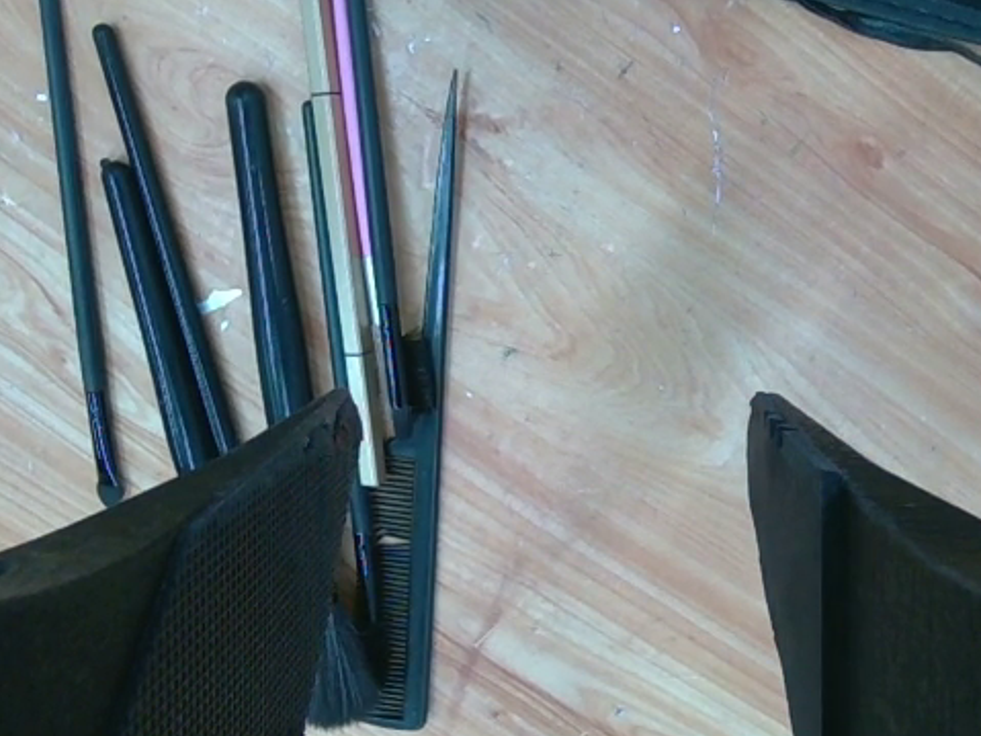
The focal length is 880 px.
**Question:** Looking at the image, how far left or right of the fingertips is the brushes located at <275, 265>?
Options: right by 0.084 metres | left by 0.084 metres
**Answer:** left by 0.084 metres

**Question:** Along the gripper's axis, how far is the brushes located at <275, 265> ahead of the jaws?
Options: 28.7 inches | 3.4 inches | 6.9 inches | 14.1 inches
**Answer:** 3.4 inches

